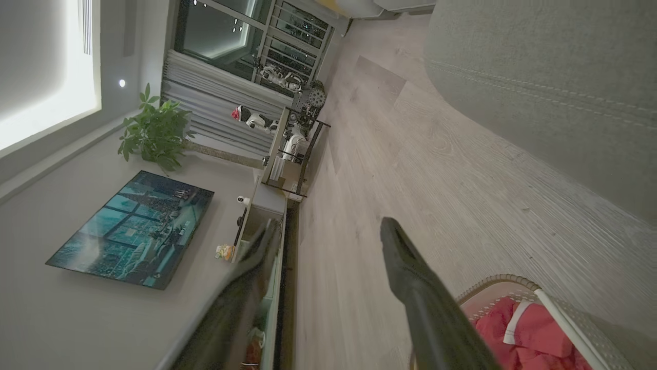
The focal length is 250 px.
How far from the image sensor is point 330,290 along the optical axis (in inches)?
53.39

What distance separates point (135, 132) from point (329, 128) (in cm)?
210.8

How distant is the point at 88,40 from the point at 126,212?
202.9 centimetres

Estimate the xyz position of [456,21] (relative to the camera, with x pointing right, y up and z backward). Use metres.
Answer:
(0.171, 0.218, -0.336)

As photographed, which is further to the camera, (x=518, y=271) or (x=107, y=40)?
(x=107, y=40)

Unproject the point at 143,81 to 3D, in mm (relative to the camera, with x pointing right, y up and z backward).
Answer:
(-2478, 1403, -3414)

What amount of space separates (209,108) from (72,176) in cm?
172.9

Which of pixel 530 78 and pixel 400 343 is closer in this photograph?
pixel 530 78

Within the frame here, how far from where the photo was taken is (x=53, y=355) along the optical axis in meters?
1.263

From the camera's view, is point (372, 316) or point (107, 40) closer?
point (372, 316)

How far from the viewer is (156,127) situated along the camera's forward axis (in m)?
2.751

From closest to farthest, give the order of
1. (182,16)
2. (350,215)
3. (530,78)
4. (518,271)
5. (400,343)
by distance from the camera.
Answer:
1. (530,78)
2. (518,271)
3. (400,343)
4. (350,215)
5. (182,16)

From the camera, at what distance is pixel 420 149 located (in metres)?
0.938

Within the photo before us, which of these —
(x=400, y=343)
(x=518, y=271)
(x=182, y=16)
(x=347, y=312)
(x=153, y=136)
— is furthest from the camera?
(x=182, y=16)

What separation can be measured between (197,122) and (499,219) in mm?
3788

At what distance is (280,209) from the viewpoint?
2.409 metres

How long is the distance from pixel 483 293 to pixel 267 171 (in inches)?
85.44

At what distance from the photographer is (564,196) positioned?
1.494 feet

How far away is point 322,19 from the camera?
10.069 feet

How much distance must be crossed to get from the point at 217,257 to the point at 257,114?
2057 mm

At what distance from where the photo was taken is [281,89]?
365.9 cm

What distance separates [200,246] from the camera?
215.4 cm

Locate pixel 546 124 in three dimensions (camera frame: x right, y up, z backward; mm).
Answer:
(218, 61, -251)
